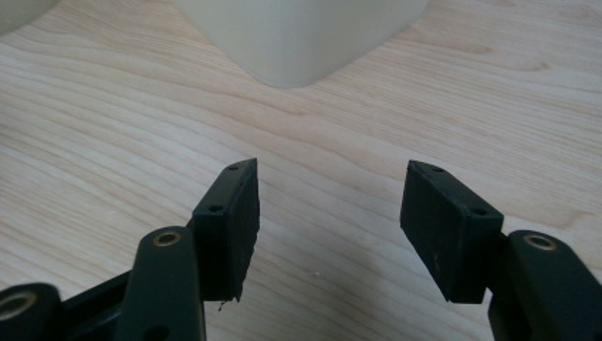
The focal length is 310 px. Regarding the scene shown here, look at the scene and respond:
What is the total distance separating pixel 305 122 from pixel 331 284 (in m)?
0.079

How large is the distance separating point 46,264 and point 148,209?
4.1 centimetres

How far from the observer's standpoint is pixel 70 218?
128 mm

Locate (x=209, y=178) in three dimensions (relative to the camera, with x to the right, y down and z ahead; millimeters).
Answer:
(-41, 4, 140)

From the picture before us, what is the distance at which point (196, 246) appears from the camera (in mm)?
71

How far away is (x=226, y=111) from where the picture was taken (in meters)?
0.160

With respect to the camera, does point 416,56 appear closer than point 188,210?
No

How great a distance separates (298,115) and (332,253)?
0.072 m

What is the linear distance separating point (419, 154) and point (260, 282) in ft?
0.309

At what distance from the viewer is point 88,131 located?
151 mm

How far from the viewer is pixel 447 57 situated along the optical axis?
18.6cm

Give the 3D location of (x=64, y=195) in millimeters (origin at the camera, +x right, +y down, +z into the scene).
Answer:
(-103, 11, 133)

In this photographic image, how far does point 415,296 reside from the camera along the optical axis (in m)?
0.117

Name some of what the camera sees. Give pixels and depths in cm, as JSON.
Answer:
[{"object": "tub", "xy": [298, 34], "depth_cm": 13.9}]

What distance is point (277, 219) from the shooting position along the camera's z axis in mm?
131

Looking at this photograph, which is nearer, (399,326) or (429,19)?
(399,326)

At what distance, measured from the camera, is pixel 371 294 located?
0.382 ft

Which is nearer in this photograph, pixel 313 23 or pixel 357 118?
pixel 313 23
